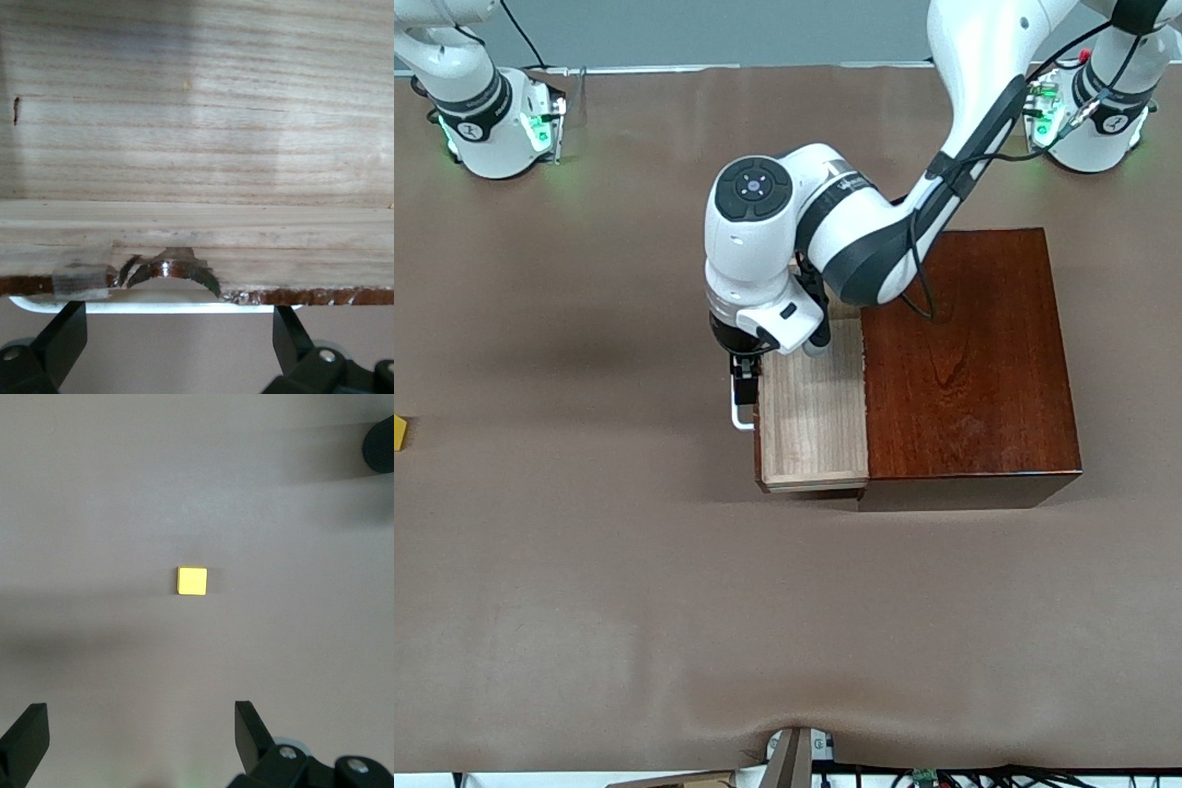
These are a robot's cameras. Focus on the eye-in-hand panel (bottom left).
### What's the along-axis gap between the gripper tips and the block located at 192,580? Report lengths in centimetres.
Approx. 43.2 centimetres

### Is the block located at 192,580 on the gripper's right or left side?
Right

